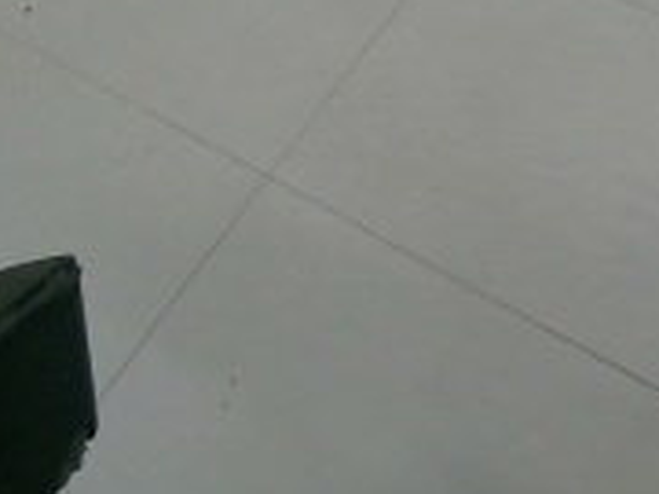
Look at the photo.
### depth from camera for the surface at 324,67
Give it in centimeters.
21.0 centimeters, roughly.

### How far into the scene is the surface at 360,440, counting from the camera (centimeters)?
Looks like 17.1 centimeters.

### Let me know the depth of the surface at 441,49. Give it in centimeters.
About 20.8 centimeters.

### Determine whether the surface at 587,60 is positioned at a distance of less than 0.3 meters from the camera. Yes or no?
yes

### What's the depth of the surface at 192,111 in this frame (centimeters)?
It's roughly 21.0 centimeters from the lens.

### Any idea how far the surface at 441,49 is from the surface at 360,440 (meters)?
That's roughly 0.103 meters.

